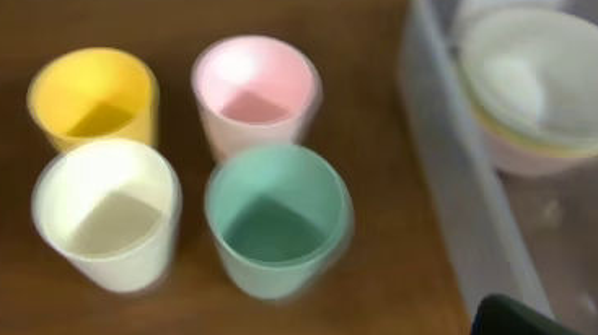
If this photo were turned upside down, would the pink cup at pixel (253, 78) show up to the left or right of the white cup at pixel (105, 197)? Answer in JSON.
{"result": "left"}
A tight bounding box around the pink cup at pixel (253, 78) must grow to also include the white cup at pixel (105, 197). Which side edge has to be pushed outward, the right or left one? Answer in JSON.
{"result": "left"}
One statement says the yellow cup at pixel (95, 88) is right of the image centre; another says it is left. Which should be rejected, the second or the first? Answer in JSON.
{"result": "the first"}
When passing the teal cup at pixel (279, 210) over to the yellow cup at pixel (95, 88), does the object travel leftward in the photo? Answer in JSON.
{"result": "yes"}
